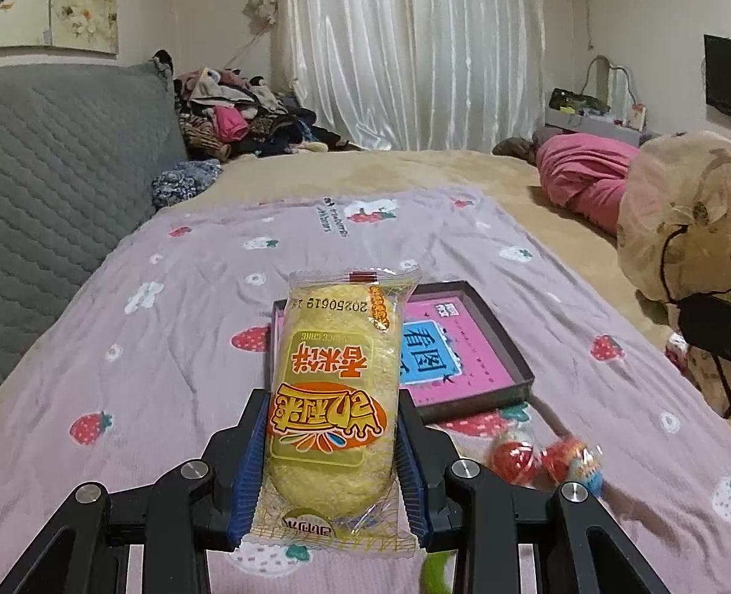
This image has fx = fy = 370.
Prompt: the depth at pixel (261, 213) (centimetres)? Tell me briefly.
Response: Somewhere near 89.5 cm.

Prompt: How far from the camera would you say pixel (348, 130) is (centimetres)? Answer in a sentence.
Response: It's roughly 236.5 cm from the lens.

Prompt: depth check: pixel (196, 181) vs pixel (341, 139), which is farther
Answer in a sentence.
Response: My answer is pixel (341, 139).

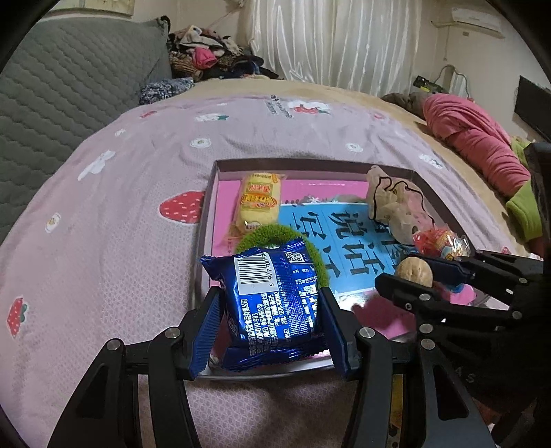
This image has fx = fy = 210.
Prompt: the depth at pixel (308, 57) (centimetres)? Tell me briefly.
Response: Somewhere near 163.7 cm.

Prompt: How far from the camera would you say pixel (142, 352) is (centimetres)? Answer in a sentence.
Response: It's roughly 6.4 cm from the lens.

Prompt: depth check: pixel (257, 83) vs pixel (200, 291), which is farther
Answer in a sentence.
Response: My answer is pixel (257, 83).

